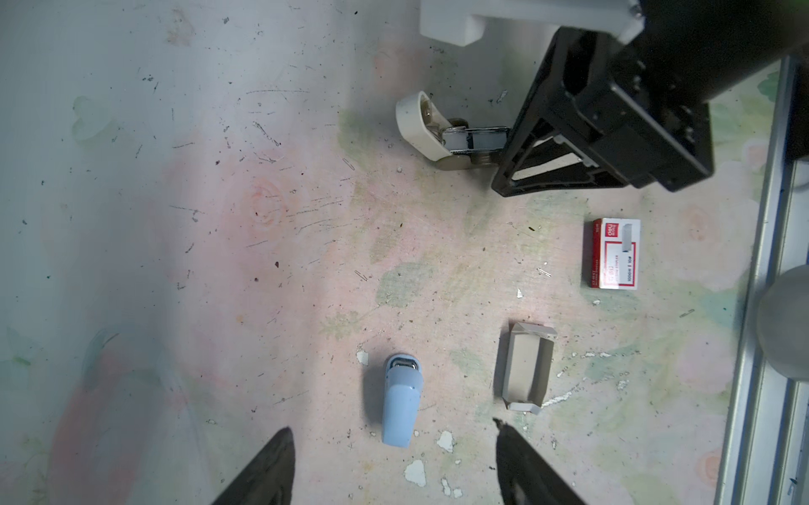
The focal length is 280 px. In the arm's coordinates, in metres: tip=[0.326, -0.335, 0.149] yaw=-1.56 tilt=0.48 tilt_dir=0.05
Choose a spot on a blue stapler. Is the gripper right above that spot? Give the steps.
Blue stapler: at (400, 402)
Spot straight below the gripper: (394, 342)
Offset right in the picture ~ 0.005 m
Offset up in the picture ~ -0.032 m
Picture right, in the arm's axes = (cos(yaw), sin(yaw)) = (cos(-1.56), sin(-1.56)) = (0.011, -1.000)
Picture up, in the arm's axes = (-sin(yaw), cos(yaw)) = (1.000, 0.011)
Move = offset right * picture right + offset up * picture up = 0.005 * (0.011, -1.000) + (-0.032) * (1.000, 0.011) = (-0.032, -0.005) m
Target = tip + move = (0.326, -0.335) + (-0.032, -0.005) = (0.294, -0.340) m
Length of the move = sqrt((-0.032)**2 + (-0.005)**2) = 0.032 m
Lined up (within 0.02 m)? 0.032 >= 0.02, so no
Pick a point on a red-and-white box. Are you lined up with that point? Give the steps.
Red-and-white box: at (613, 253)
Spot straight below the gripper: (394, 342)
Offset right in the picture ~ 0.169 m
Offset up in the picture ~ 0.067 m
Picture right, in the arm's axes = (cos(yaw), sin(yaw)) = (cos(-1.56), sin(-1.56)) = (0.011, -1.000)
Picture up, in the arm's axes = (-sin(yaw), cos(yaw)) = (1.000, 0.011)
Move = offset right * picture right + offset up * picture up = 0.169 * (0.011, -1.000) + 0.067 * (1.000, 0.011) = (0.069, -0.168) m
Target = tip + move = (0.326, -0.335) + (0.069, -0.168) = (0.395, -0.503) m
Length of the move = sqrt(0.069**2 + (-0.168)**2) = 0.182 m
Lined up (within 0.02 m)? 0.182 >= 0.02, so no
